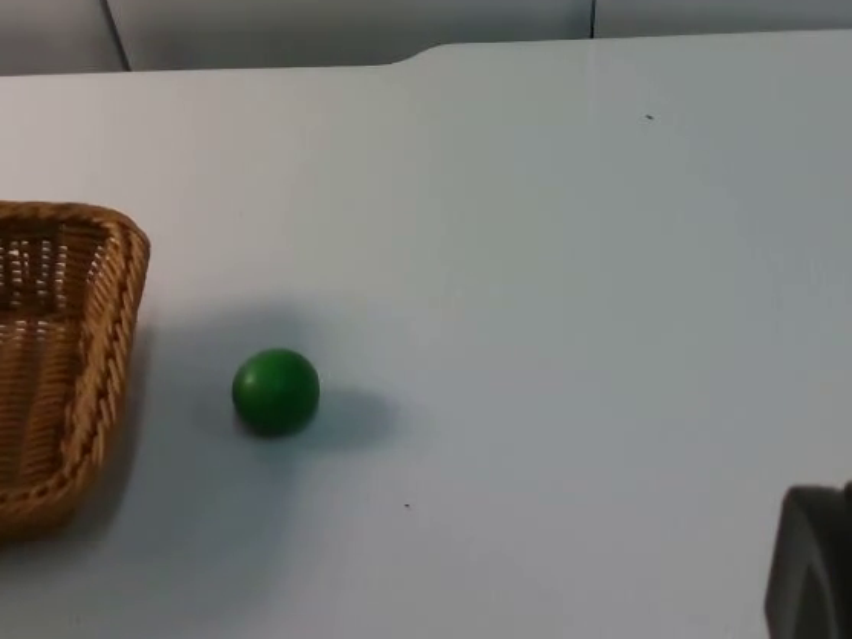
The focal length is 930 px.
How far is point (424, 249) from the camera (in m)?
0.585
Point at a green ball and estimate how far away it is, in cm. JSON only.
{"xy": [277, 385], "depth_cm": 46.6}
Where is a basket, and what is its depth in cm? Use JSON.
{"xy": [72, 257], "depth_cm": 51.8}
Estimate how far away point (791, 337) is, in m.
0.523
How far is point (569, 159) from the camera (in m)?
0.648
